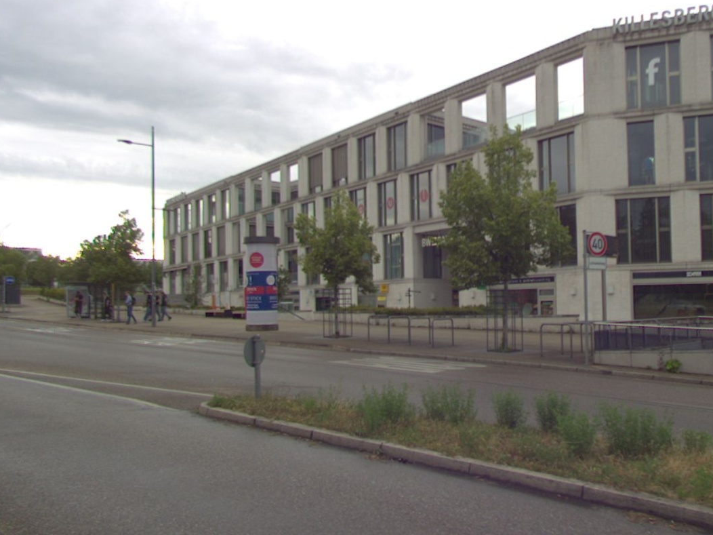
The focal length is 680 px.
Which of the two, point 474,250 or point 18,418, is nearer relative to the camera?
point 18,418

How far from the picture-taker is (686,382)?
13154mm

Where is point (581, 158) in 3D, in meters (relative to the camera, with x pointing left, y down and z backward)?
(-12.08, -5.70, -35.03)

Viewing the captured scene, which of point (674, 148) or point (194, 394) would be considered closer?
point (194, 394)

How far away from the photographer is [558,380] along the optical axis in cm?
1364

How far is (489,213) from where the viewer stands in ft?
66.6

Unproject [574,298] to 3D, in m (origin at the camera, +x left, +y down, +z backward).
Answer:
(-11.80, 1.58, -35.37)

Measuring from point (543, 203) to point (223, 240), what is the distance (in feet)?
209

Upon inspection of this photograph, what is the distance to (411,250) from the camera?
48.2 meters

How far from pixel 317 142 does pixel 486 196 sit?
43.2 meters

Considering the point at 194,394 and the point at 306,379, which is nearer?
the point at 194,394

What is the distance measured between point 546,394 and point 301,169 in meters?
52.9

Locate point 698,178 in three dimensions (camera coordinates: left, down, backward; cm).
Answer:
(-1737, -441, -3250)

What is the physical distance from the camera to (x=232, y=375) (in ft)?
50.0

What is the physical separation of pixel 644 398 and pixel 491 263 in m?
8.80

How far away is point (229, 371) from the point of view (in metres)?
16.1

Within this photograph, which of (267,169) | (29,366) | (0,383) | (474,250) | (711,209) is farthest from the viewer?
(267,169)

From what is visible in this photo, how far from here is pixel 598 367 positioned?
15.3 m

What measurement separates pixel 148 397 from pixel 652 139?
30.5 metres

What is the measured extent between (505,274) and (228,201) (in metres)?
61.9

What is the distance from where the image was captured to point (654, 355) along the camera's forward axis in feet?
48.0

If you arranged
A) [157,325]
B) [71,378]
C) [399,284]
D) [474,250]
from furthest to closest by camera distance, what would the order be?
[399,284], [157,325], [474,250], [71,378]

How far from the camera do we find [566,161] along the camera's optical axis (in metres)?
36.4
